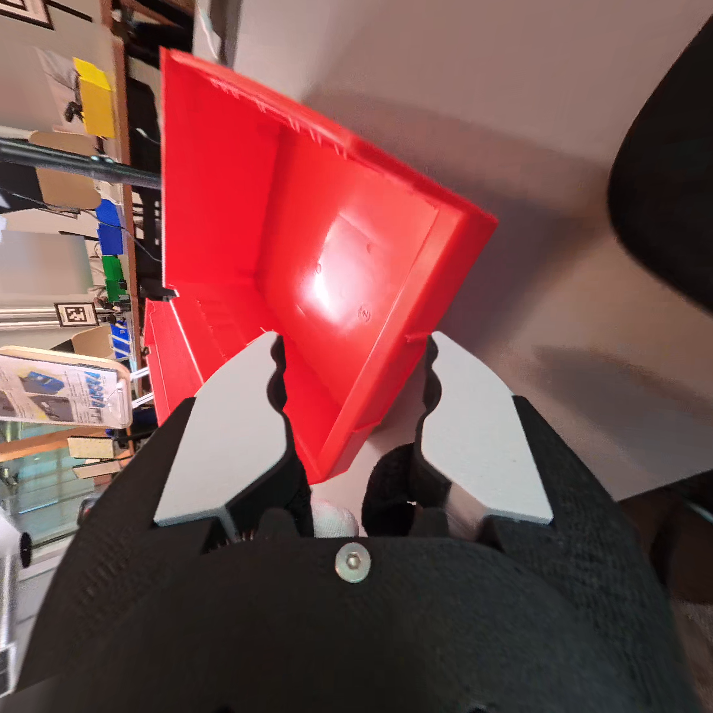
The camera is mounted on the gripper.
For point (617, 68) and point (692, 51), whose distance to the camera is larger?
I think point (617, 68).

What distance is there between point (84, 137) and point (634, 153) in cm?
Close to 208.1 cm.

what's the real distance point (692, 51) to point (254, 367)
Give it in cm.
It's about 17.3 cm.

